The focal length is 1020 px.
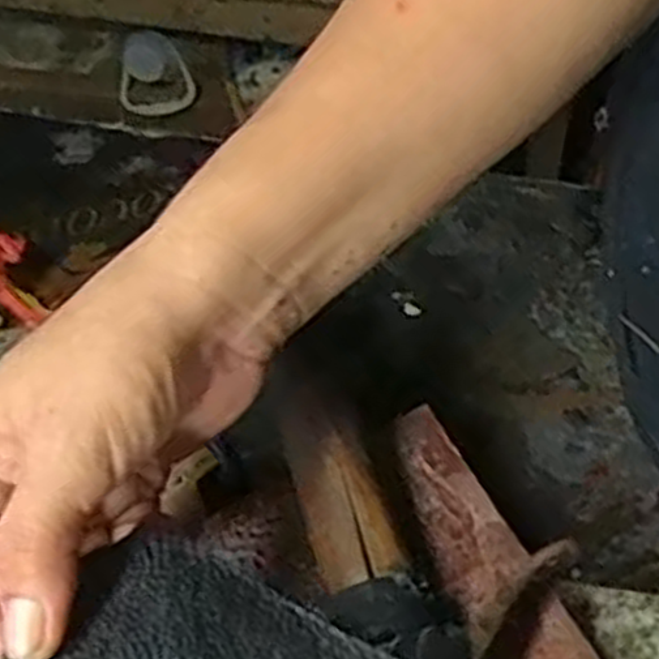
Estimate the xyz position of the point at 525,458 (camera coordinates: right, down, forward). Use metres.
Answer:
(0.078, 0.051, 0.403)

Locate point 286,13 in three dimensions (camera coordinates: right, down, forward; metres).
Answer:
(-0.041, -0.311, 1.019)

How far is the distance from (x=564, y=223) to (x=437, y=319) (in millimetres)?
78

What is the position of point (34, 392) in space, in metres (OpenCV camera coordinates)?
(-0.077, 0.016, 0.273)

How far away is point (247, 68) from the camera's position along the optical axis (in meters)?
1.152

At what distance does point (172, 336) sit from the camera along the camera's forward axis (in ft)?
0.915

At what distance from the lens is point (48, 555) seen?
262 millimetres

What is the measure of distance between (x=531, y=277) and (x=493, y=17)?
0.163 metres

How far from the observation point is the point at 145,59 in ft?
3.917

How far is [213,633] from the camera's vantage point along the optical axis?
274mm

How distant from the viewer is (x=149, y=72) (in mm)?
1203

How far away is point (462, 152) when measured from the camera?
323 millimetres

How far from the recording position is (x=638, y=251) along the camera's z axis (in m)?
0.328

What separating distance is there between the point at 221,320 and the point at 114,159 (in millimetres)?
230

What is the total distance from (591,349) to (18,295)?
0.244 metres

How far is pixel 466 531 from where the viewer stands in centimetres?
35.0

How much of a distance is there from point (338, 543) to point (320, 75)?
0.145 metres

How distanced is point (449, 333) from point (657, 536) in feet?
0.391
